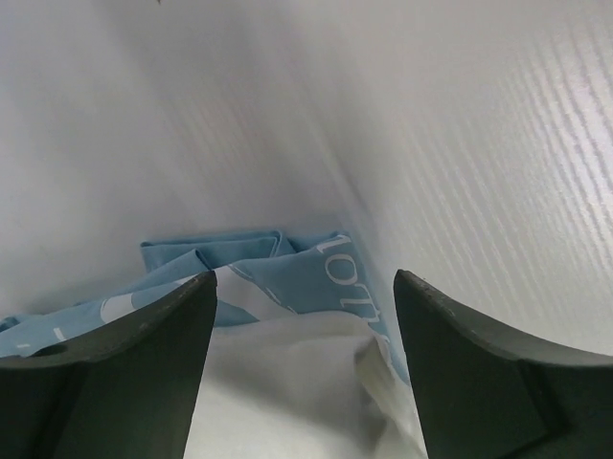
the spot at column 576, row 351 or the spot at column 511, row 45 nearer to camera Closer: the spot at column 576, row 351
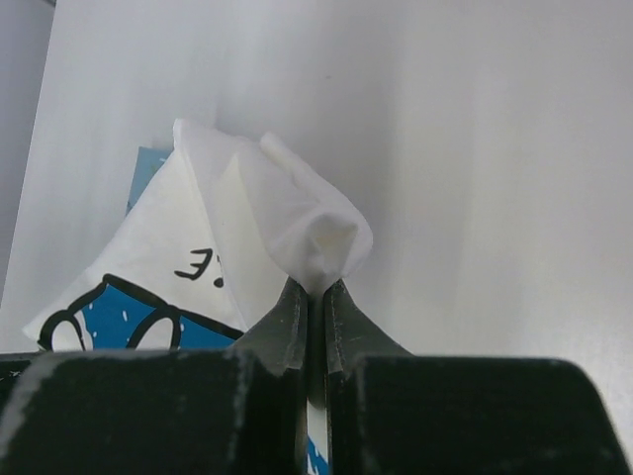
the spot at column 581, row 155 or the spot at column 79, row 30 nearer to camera Closer: the spot at column 581, row 155
